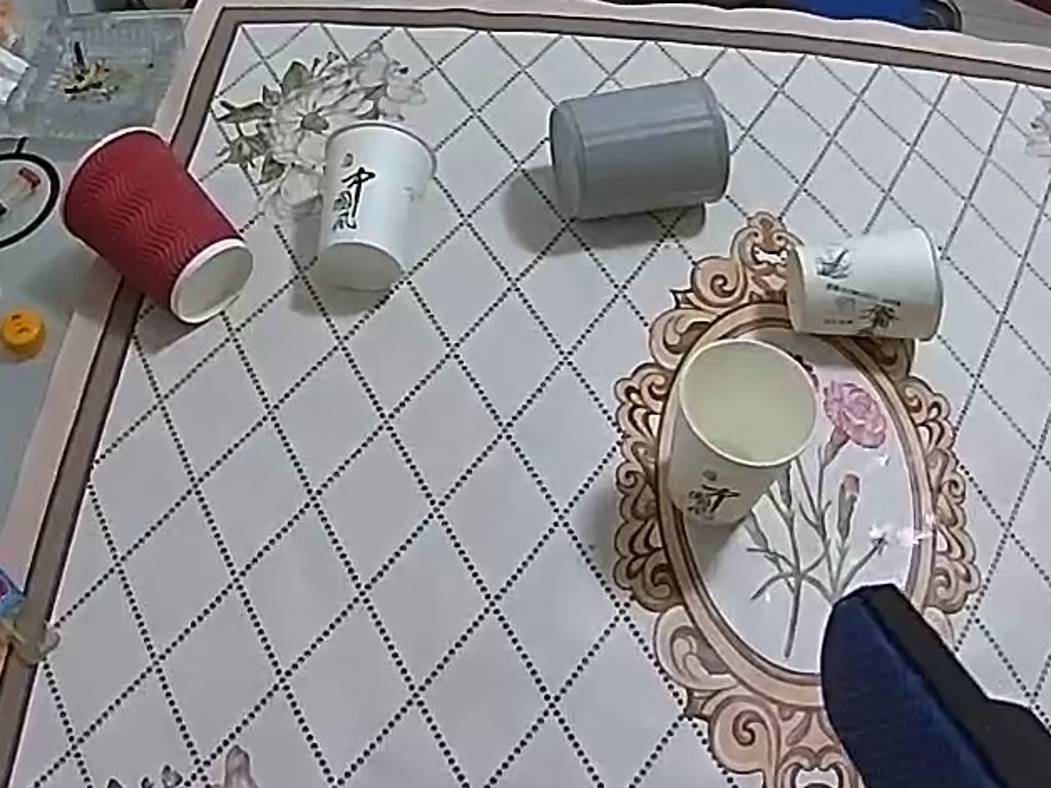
Q1. Using top-left origin pixel coordinates, which of the red cup @ (x=131, y=203) or the white cup @ (x=743, y=399) has the minimum vertical coordinate?
A1. the red cup

Q2. If the photo is trimmed a little at a time from the bottom, which of the red cup @ (x=131, y=203) or the white cup @ (x=743, y=399) gets cut off first?
A2. the white cup

Q3. A speaker who always confuses left and right asks for 'the right one' of the white cup @ (x=743, y=399) and the red cup @ (x=131, y=203) in this picture. Which do they actually want, the red cup @ (x=131, y=203) or the white cup @ (x=743, y=399)?
A3. the red cup

Q4. When shrinking the frame from the right edge only, which survives the crop longest, the white cup @ (x=743, y=399) or the red cup @ (x=131, y=203)?
A4. the red cup

